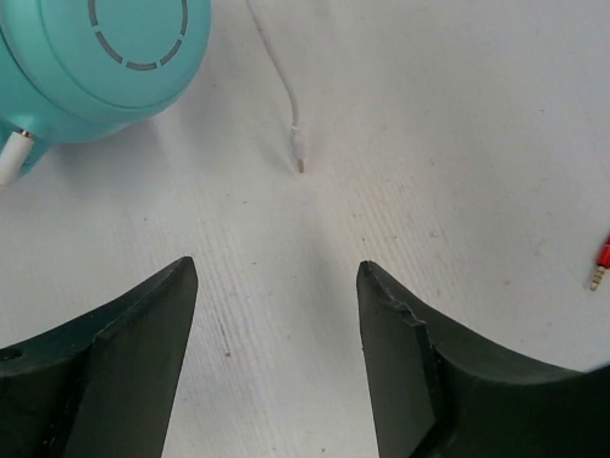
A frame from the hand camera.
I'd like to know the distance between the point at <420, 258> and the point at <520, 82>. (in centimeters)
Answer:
~11.4 cm
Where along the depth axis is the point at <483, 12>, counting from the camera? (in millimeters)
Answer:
~270 mm
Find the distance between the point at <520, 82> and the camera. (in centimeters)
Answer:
~26.7 cm
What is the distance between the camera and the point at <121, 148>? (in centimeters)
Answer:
~27.5 cm
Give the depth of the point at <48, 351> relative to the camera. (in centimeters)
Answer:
~7.7 cm
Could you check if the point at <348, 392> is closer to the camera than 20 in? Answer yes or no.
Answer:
Yes
